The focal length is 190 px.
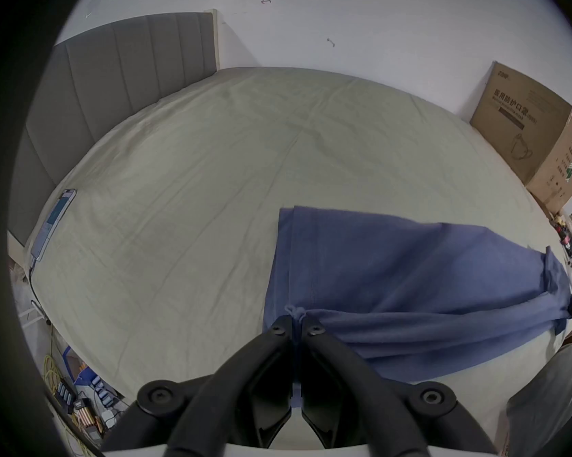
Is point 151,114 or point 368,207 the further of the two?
point 151,114

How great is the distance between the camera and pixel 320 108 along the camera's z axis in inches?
14.63

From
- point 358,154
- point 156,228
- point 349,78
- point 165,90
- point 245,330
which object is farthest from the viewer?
point 349,78

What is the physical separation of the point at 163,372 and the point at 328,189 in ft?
0.778

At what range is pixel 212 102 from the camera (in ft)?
1.291

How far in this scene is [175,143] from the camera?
278 mm

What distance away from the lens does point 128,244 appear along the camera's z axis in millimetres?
162

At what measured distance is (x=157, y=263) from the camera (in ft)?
0.500

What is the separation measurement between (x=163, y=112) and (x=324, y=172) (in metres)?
0.454

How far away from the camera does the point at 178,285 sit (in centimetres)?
14.2

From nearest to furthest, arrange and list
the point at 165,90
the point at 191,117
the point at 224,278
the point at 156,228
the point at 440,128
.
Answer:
1. the point at 224,278
2. the point at 156,228
3. the point at 191,117
4. the point at 440,128
5. the point at 165,90

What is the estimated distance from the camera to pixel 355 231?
163mm

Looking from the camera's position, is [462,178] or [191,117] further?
[191,117]

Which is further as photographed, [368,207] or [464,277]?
[368,207]

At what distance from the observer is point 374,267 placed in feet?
0.478

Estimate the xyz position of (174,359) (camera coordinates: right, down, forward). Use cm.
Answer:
(-8.4, 9.6, 10.7)

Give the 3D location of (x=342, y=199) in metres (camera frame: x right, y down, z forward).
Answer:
(0.062, -0.033, 0.206)

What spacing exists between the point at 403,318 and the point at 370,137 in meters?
0.307

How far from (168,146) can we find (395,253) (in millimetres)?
358

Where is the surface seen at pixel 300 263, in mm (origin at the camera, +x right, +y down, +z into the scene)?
(11, 28, 150)

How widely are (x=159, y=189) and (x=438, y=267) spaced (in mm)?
320

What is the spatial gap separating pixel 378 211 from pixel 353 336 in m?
0.138

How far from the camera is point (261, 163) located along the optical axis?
23.8cm
